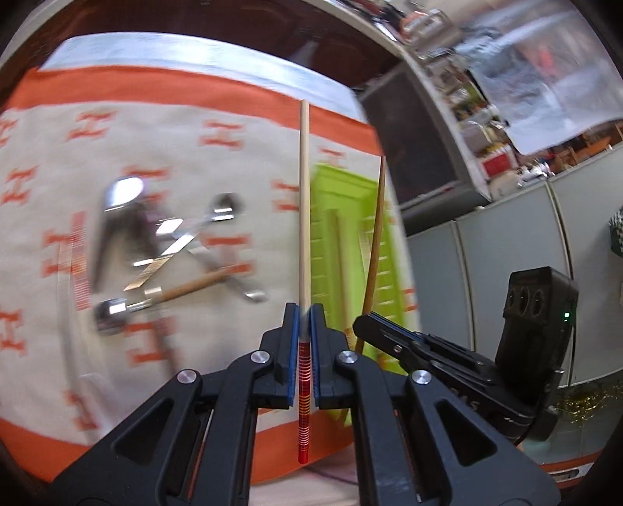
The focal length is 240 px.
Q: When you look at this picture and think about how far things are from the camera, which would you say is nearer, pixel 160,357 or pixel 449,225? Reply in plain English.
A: Pixel 160,357 is closer.
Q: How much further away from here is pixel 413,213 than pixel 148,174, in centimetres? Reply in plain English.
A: Something like 53.1 centimeters.
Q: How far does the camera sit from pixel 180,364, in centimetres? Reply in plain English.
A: Roughly 17.3 centimeters from the viewpoint.
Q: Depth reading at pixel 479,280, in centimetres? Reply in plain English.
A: It's about 54.6 centimeters away.
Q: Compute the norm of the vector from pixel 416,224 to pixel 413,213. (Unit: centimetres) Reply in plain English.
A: Looks like 6.1 centimeters.
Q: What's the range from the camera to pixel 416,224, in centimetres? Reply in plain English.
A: 77.2 centimeters from the camera.
